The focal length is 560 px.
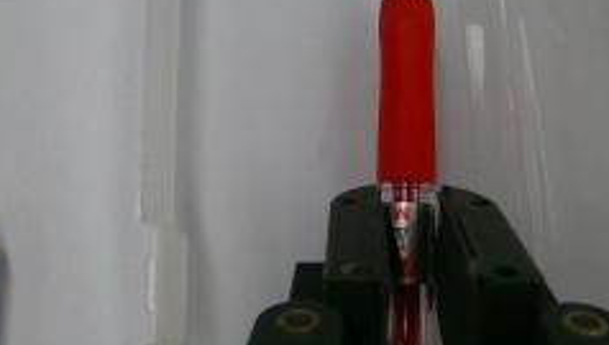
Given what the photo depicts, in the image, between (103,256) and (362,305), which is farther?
(103,256)

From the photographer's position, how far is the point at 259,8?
5.20 inches

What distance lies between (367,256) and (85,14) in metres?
0.091

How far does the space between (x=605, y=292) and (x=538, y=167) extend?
0.032 m

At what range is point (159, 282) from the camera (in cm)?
11.6

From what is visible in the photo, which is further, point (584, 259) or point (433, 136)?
point (584, 259)

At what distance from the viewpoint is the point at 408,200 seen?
0.296 feet

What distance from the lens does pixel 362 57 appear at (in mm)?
130

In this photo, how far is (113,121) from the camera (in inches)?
4.88

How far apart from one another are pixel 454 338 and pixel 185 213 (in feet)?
0.215

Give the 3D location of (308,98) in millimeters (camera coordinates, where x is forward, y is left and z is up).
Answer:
(127, -1, 17)

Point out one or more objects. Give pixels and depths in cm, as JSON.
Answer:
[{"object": "red pen", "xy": [405, 88], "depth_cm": 9.5}]

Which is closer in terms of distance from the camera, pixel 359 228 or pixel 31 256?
pixel 359 228

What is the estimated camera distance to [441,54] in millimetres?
132

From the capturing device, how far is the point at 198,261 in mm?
118

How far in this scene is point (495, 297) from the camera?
0.066 metres

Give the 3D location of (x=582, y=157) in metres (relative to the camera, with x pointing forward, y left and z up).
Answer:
(0.127, -0.066, 0.004)
